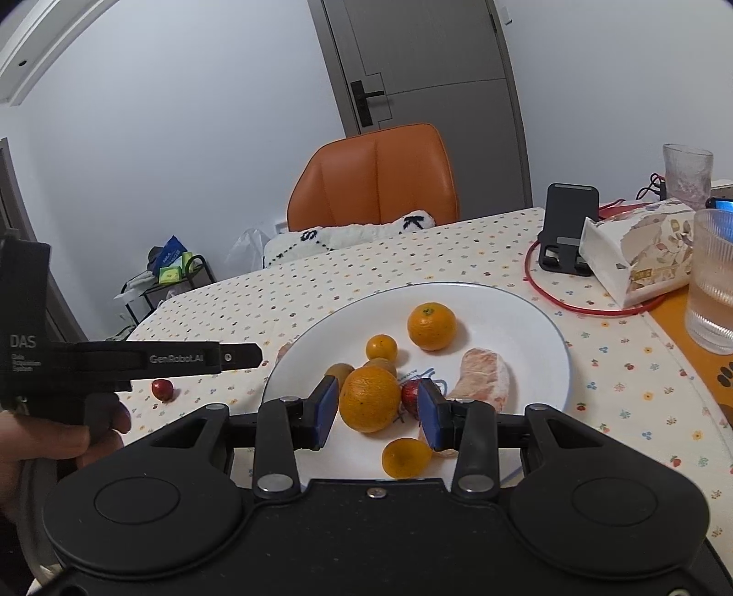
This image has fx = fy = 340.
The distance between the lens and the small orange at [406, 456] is 17 centimetres.
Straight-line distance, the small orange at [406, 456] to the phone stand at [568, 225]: 31 centimetres.
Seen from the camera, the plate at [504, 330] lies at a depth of 25 centimetres.
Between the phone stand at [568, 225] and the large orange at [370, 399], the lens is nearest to the large orange.
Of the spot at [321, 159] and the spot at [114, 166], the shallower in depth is the spot at [321, 159].
